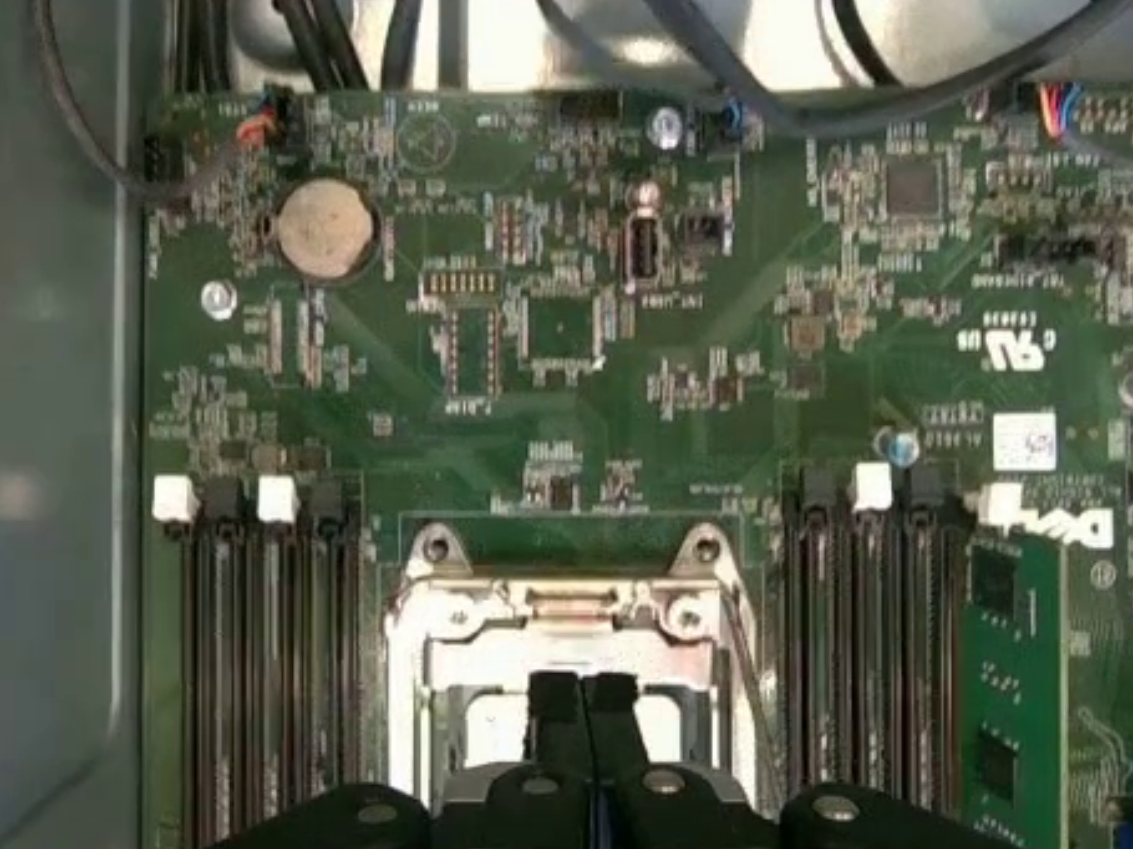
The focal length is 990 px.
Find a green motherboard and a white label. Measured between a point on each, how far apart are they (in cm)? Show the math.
Green motherboard: pixel (628, 382), depth ≈ 20.6 cm
White label: pixel (1022, 434), depth ≈ 20.4 cm
Difference in the image plane ≈ 8.2 cm
Depth difference = 20.6 - 20.4 = 0.2 cm
Total distance = √(difference in the image plane² + depth difference²) = √(8.2² + 0.2²) = 8.2 cm
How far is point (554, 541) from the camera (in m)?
0.205
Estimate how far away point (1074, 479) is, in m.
0.203
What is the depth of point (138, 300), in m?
0.209
